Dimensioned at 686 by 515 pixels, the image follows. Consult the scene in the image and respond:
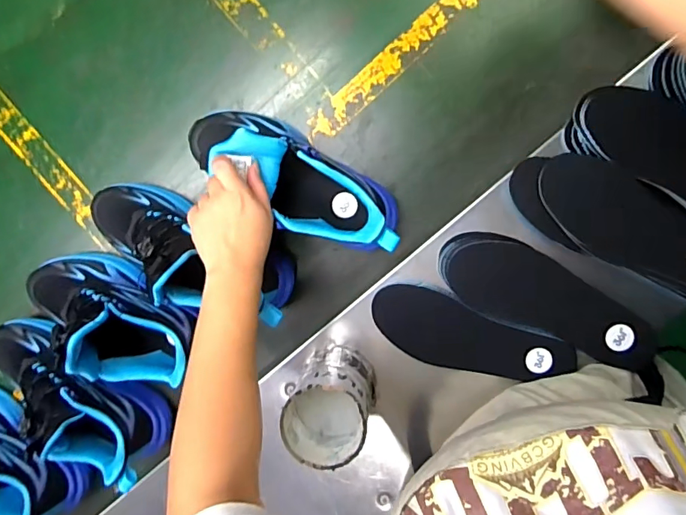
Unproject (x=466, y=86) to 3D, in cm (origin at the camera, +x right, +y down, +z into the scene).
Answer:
(13.7, -19.0, 52.7)

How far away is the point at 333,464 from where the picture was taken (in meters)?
0.448

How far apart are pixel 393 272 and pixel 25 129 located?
47.5cm

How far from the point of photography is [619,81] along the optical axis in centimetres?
49.3

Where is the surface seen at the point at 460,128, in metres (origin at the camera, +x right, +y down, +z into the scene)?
(0.133, -0.146, 0.537)

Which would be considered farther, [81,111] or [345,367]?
[81,111]

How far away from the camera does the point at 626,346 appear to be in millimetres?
479

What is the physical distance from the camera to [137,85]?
55.2 centimetres

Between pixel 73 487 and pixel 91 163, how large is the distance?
396 mm

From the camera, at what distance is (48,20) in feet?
1.825

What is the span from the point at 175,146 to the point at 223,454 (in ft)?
1.184

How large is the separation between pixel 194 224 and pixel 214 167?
58mm

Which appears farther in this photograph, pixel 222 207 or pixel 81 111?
pixel 81 111

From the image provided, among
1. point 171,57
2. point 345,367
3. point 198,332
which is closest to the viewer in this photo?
point 198,332

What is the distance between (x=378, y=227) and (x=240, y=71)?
0.258m

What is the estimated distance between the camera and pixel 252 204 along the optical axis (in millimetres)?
431

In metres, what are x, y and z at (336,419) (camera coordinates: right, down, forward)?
(-0.006, 0.163, 0.476)

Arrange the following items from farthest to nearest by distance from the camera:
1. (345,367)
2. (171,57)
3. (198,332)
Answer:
(171,57) → (345,367) → (198,332)

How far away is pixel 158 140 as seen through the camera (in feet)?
1.827

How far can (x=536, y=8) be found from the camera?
1.671 feet

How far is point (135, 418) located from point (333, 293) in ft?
0.874

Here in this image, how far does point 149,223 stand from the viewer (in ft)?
1.631
